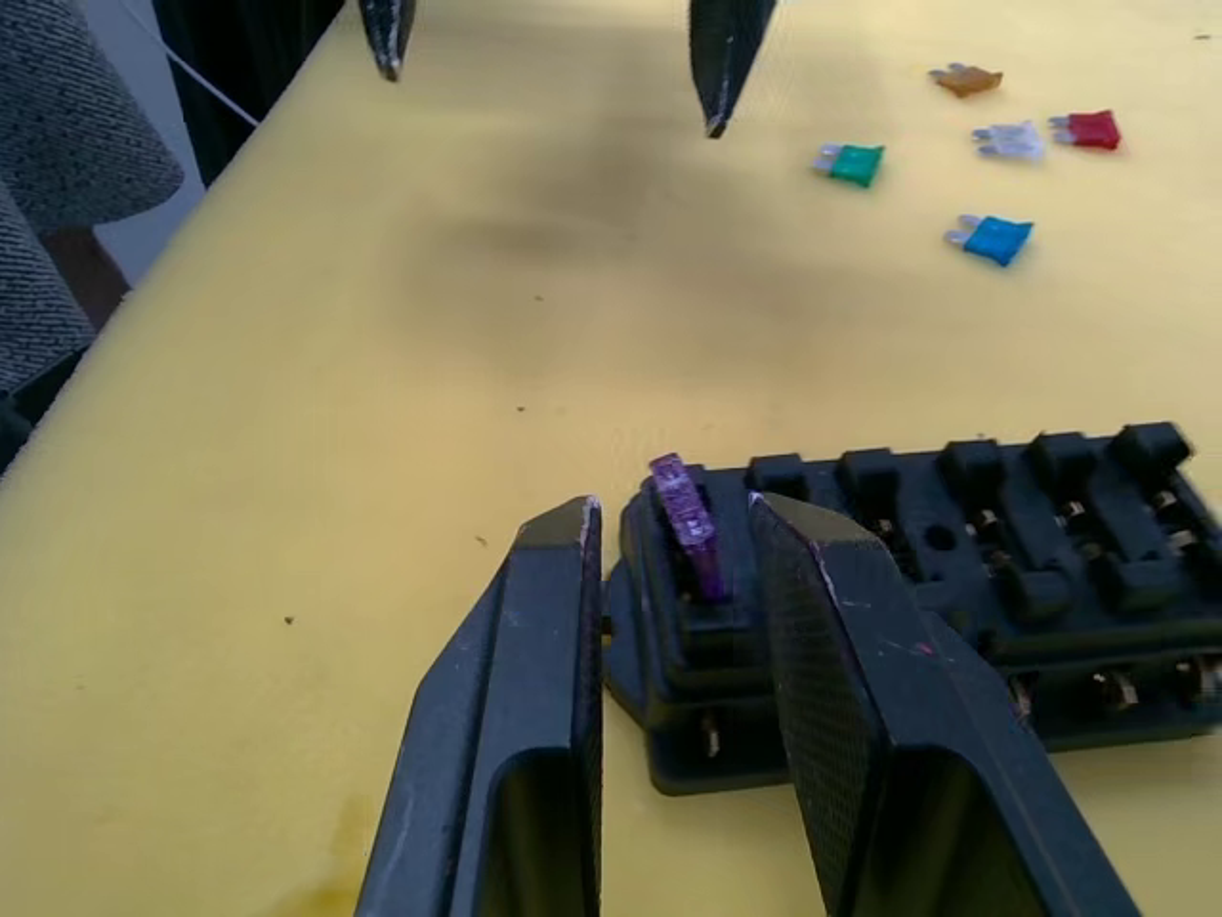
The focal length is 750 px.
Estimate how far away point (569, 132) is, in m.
0.244
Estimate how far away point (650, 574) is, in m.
0.118
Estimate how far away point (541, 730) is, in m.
0.061
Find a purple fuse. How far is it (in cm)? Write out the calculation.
Location: (694, 526)
Edges: (661, 456), (723, 596)
Span in pixels = √((723 - 661)² + (596 - 456)²) = 153 px
Physical span ≈ 2.4 cm
Distance from the camera = focal length · physical span / span in pixels = 750 · 2.4 / 153 = 11.8 cm
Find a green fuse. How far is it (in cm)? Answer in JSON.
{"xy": [850, 163], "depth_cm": 22.9}
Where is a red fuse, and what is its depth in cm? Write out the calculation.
Location: (1096, 128)
Edges: (1054, 135), (1118, 129)
Span in pixels = √((1118 - 1054)² + (135 - 129)²) = 64 px
Physical span ≈ 2.1 cm
Distance from the camera = focal length · physical span / span in pixels = 750 · 2.1 / 64 = 24.6 cm
